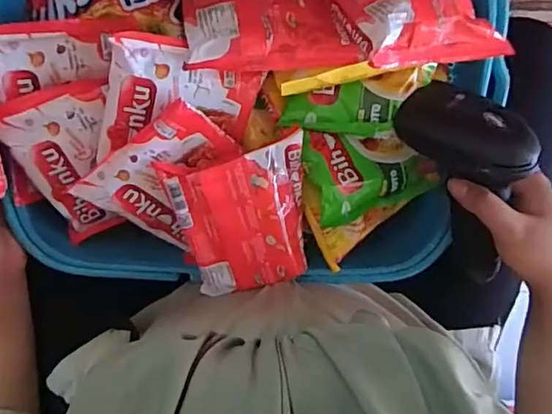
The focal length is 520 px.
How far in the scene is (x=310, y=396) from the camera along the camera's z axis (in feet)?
0.902

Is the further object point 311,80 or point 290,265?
point 290,265

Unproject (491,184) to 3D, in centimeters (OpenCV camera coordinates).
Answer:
(14.8, -1.5, 37.5)

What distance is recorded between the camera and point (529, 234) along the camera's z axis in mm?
380

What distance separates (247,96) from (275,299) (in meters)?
0.160

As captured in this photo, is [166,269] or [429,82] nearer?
[429,82]

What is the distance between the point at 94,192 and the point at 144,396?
0.168 metres

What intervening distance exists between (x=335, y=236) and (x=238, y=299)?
9.8cm

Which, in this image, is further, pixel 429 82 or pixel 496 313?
pixel 496 313

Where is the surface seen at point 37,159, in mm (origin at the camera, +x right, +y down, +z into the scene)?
(-177, -35, 376)

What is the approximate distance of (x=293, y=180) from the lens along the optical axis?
0.397m

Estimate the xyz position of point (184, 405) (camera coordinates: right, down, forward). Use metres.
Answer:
(-0.047, 0.102, 0.265)

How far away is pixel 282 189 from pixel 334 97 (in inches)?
3.07

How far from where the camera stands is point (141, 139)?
36.2 cm

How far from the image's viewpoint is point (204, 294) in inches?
17.56

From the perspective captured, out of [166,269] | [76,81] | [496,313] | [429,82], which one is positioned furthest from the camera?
[496,313]

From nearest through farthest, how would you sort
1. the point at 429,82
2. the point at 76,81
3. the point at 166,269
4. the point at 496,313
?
1. the point at 76,81
2. the point at 429,82
3. the point at 166,269
4. the point at 496,313

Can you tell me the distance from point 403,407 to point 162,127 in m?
0.230

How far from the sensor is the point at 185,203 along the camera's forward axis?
385mm

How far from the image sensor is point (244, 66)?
1.177 feet

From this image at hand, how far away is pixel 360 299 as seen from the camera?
45.5cm

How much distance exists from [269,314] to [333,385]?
0.426 ft

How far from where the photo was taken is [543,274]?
1.257ft
